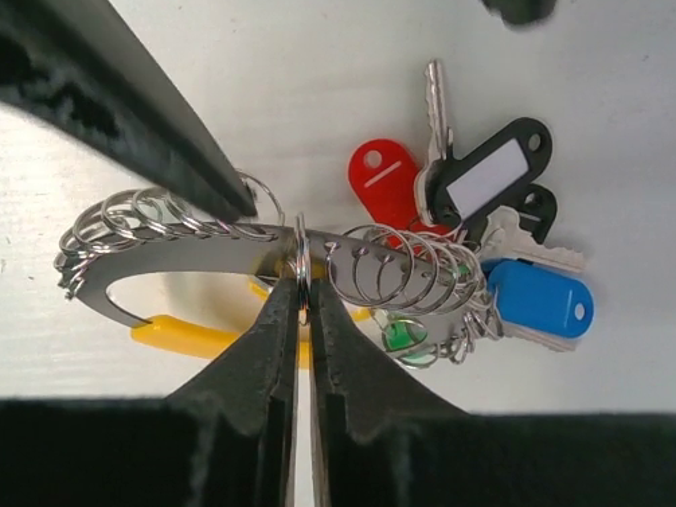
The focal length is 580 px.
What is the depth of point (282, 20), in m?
0.178
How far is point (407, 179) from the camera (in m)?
0.194
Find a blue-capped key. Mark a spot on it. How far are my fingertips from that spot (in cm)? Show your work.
Where the fingertips would meet: pixel (304, 291), depth: about 14.9 cm
Blue-capped key: pixel (546, 304), depth: about 20.2 cm
Forward = object depth - fingertip depth = 20.2 - 14.9 = 5.3 cm
Right of the fingertips: about 8.4 cm
Down from the fingertips: about 1.1 cm
Total distance = sqrt(forward^2 + right^2 + down^2) = sqrt(5.3^2 + 8.4^2 + 1.1^2) = 10.0 cm
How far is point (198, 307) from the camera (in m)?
0.214
